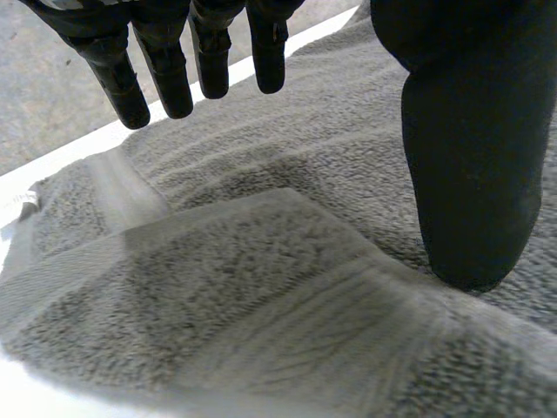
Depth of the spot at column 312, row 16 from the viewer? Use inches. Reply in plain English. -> The camera is separated from the spot at column 312, row 16 by 25.9 in.
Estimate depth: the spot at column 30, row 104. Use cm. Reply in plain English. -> The distance between the lens and the spot at column 30, row 104 is 49.7 cm.
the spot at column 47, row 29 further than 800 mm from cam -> no
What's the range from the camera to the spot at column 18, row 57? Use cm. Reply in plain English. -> The spot at column 18, row 57 lies at roughly 47.2 cm from the camera.
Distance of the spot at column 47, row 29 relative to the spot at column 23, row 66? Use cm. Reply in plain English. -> The Euclidean distance from the spot at column 23, row 66 to the spot at column 47, row 29 measures 6.2 cm.
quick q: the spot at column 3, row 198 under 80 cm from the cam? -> yes
